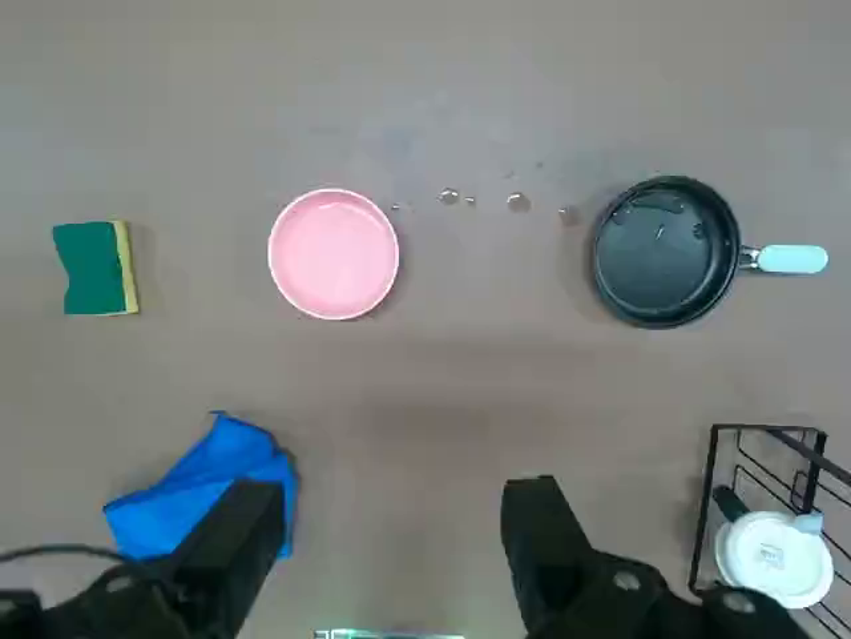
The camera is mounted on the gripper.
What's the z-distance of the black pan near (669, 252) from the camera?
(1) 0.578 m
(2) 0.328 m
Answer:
1
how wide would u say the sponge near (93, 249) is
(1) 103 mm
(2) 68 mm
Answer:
2
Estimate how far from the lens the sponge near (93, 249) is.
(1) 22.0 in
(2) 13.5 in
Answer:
1
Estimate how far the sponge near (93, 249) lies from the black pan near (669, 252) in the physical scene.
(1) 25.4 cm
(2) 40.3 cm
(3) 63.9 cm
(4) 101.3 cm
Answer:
3
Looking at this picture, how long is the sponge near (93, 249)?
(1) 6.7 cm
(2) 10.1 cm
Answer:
2
